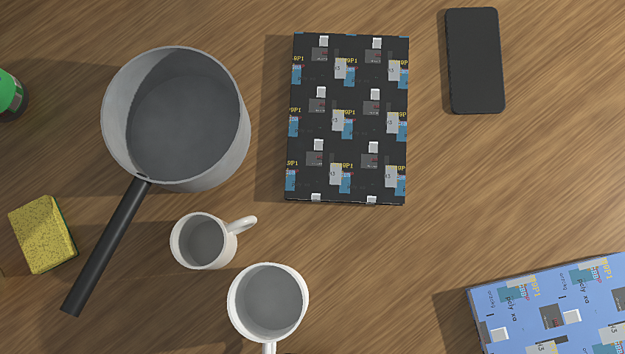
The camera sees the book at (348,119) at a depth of 0.749 m.
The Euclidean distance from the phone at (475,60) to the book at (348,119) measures 0.192 m.
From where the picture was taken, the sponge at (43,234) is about 0.731 m away.
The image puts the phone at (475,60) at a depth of 0.773 m.
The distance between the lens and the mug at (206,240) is 0.746 m.
